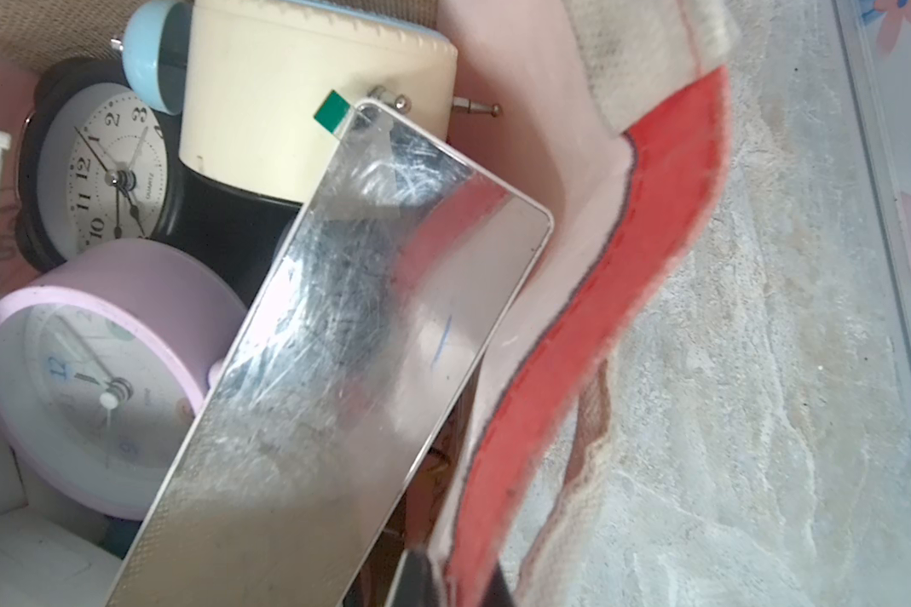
Q1. Which vertical edge of the frame is not the closest one to the pink clock near (98, 382), right or left?
A1. right

Q2. If you index the photo as a matrix with rows counted from the top, does the black clock near (98, 171) sit in a later row than the mirrored slab near (328, 401)?
A2. no

Q3. If the wrist camera were rolled a half turn about its viewing axis before the shot, which side of the mirrored slab near (328, 401) would the black clock near (98, 171) appear on, right or left?
A3. right

Q4. If sunlight bounced off a mirror at the black clock near (98, 171) and landed on the mirrored slab near (328, 401), which way in the frame would the reflected light travel, left or right?
A4. right

Q5. On a round trip from its current spot to the pink clock near (98, 382) and back, does the gripper's outbound leg head left in the camera view?
A5. yes

